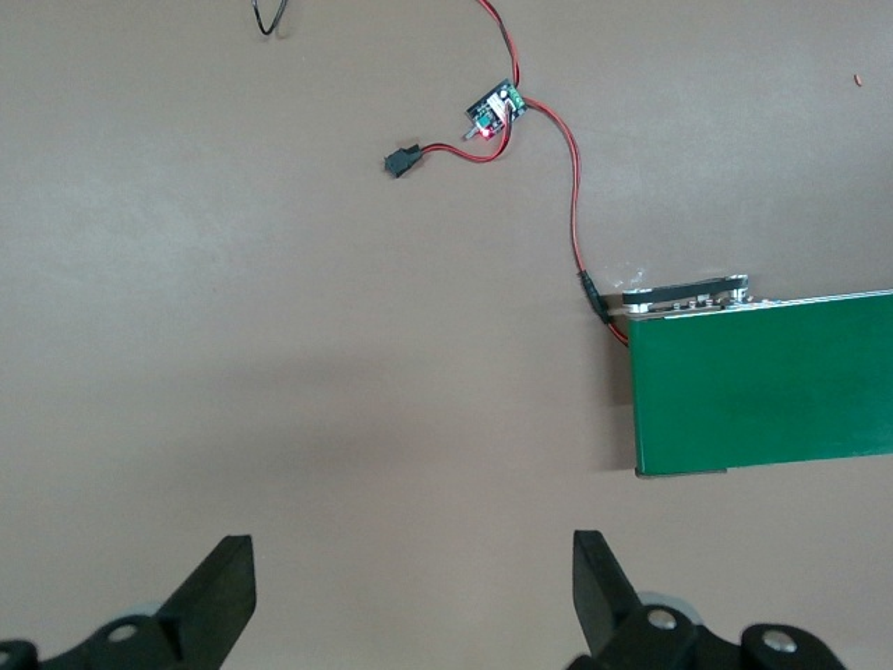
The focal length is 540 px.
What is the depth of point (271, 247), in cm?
56.4
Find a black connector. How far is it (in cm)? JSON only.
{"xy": [401, 159], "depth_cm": 53.0}
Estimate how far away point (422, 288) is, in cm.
56.2
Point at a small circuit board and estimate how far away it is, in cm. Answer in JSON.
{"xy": [504, 103], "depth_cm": 51.6}
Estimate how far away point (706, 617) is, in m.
0.604
